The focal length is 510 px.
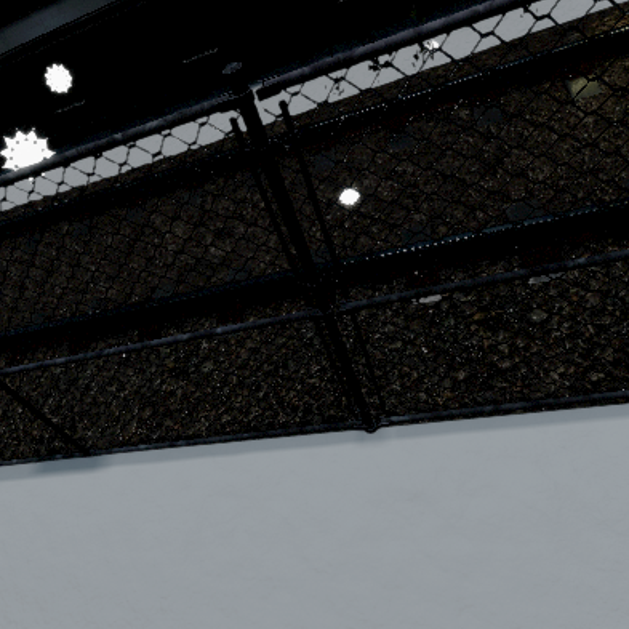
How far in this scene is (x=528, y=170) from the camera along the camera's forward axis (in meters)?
4.17

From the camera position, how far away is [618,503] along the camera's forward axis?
2.53 meters

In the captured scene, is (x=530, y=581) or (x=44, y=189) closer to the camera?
(x=530, y=581)

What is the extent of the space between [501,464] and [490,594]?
0.66 m

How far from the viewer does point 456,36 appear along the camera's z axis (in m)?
6.06

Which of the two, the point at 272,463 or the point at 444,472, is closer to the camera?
the point at 444,472

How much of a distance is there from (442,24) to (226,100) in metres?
0.65

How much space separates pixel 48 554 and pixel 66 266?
3.19 m

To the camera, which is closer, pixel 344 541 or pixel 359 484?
pixel 344 541

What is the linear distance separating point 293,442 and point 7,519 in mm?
2231

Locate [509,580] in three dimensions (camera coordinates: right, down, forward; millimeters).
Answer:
(888, 1239, 2421)

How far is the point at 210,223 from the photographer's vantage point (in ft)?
16.4

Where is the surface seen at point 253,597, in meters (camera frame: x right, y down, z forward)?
(-0.33, 1.53, 2.62)

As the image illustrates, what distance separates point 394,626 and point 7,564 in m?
2.62

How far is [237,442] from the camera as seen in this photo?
3328 mm

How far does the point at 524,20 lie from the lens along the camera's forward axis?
586cm

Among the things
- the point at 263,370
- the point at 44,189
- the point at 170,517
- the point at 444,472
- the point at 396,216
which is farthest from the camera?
the point at 44,189

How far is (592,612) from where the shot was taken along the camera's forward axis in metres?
2.27

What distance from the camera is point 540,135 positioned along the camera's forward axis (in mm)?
4415

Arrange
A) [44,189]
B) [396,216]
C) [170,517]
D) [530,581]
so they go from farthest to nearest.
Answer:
1. [44,189]
2. [396,216]
3. [170,517]
4. [530,581]

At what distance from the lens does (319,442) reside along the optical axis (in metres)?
3.18

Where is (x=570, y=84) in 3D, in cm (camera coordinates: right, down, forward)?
(207, -188, 469)

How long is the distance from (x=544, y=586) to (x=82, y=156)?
2.65 meters
